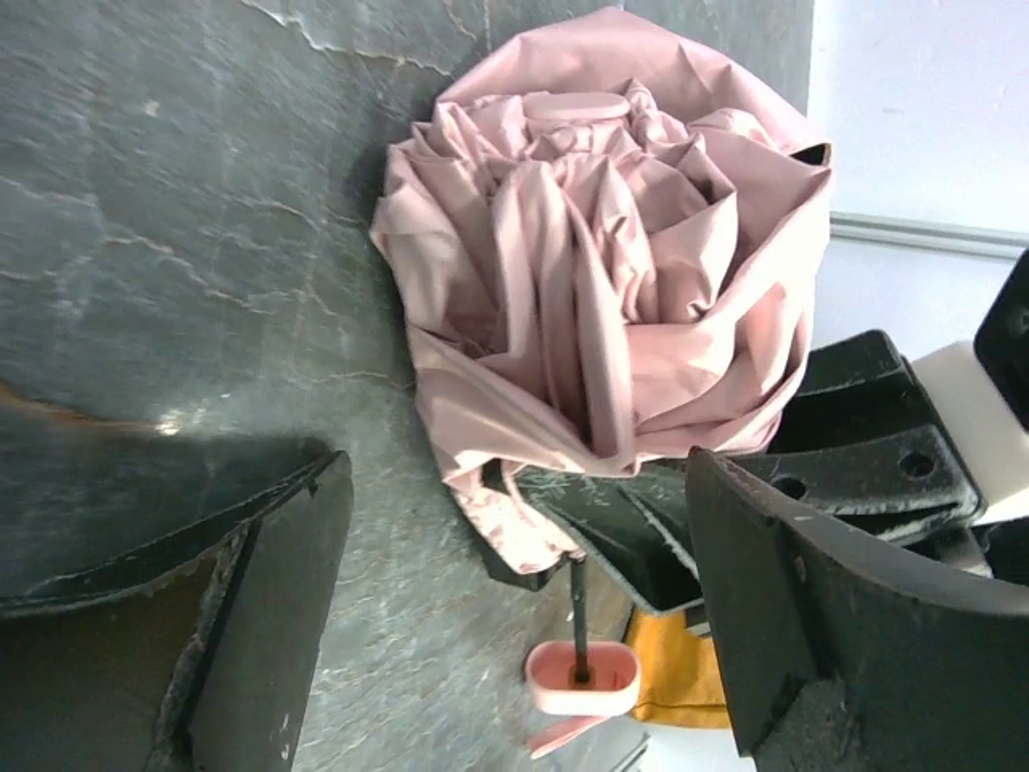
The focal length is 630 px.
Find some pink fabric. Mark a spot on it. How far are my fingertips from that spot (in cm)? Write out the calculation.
Where the fingertips would meet: at (515, 471), depth ≈ 14.9 cm
Pink fabric: at (602, 225), depth ≈ 12.1 cm
Forward = object depth - fingertip depth = 12.1 - 14.9 = -2.8 cm
Right of the fingertips ≈ 1.7 cm
Down from the fingertips ≈ -5.1 cm
Straight-line distance = √(forward² + right² + down²) = √((-2.8)² + 1.7² + (-5.1)²) = 6.1 cm
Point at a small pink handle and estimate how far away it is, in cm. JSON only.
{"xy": [544, 747], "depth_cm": 36.2}
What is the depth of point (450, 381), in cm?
14.4
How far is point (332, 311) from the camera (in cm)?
13.8
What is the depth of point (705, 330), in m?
0.12
